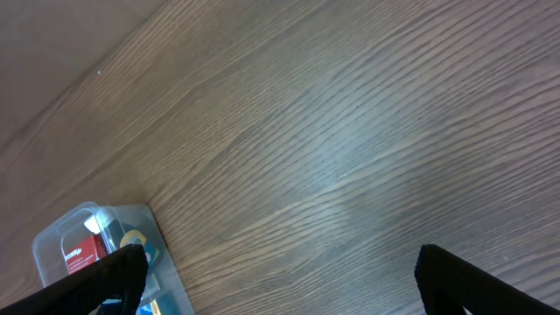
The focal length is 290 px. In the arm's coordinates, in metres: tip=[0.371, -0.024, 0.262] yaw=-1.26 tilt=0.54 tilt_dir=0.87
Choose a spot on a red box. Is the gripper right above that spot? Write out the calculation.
Red box: at (90, 250)
Going straight down, the gripper lands at: (344, 189)
Error right in the image ~ -0.336 m
Error up in the image ~ -0.091 m
Image right, in the arm's axes = (cos(yaw), sin(yaw)) = (cos(-1.26), sin(-1.26)) = (0.306, -0.952)
Image up, in the arm's axes = (-sin(yaw), cos(yaw)) = (0.952, 0.306)
Move = error right * image right + error up * image up = -0.336 * (0.306, -0.952) + (-0.091) * (0.952, 0.306) = (-0.189, 0.292) m
Target = tip + move = (0.371, -0.024) + (-0.189, 0.292) = (0.182, 0.268) m
Distance to move = sqrt((-0.189)**2 + 0.292**2) = 0.348 m
Lined up (within 0.02 m)? 0.348 >= 0.02, so no
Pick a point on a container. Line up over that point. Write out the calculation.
Container: at (123, 223)
Going straight down, the gripper lands at: (344, 189)
Error right in the image ~ -0.293 m
Error up in the image ~ -0.053 m
Image right, in the arm's axes = (cos(yaw), sin(yaw)) = (cos(-1.26), sin(-1.26)) = (0.306, -0.952)
Image up, in the arm's axes = (-sin(yaw), cos(yaw)) = (0.952, 0.306)
Move = error right * image right + error up * image up = -0.293 * (0.306, -0.952) + (-0.053) * (0.952, 0.306) = (-0.140, 0.263) m
Target = tip + move = (0.371, -0.024) + (-0.140, 0.263) = (0.231, 0.239) m
Distance to move = sqrt((-0.140)**2 + 0.263**2) = 0.298 m
Lined up already (within 0.02 m)? 0.298 >= 0.02, so no
